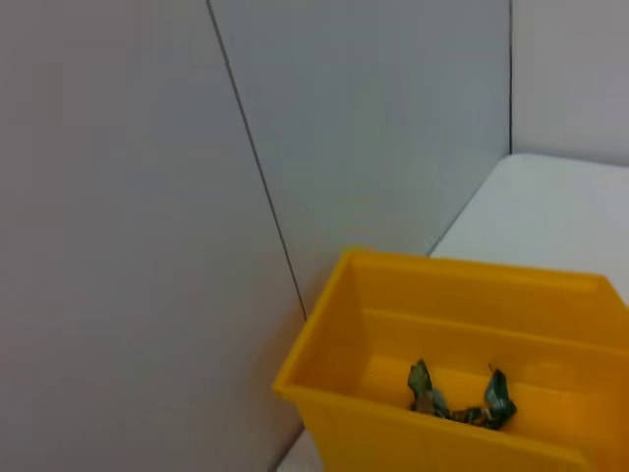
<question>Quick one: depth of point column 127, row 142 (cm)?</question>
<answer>Around 29.9 cm</answer>
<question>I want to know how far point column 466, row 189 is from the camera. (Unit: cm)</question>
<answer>Around 66.9 cm</answer>
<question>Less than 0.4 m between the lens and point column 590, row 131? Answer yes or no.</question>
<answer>No</answer>
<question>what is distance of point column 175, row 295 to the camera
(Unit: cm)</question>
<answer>Around 34.8 cm</answer>
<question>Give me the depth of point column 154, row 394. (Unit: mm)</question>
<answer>Around 352 mm</answer>
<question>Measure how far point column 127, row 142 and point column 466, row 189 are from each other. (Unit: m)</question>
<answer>Around 0.456 m</answer>
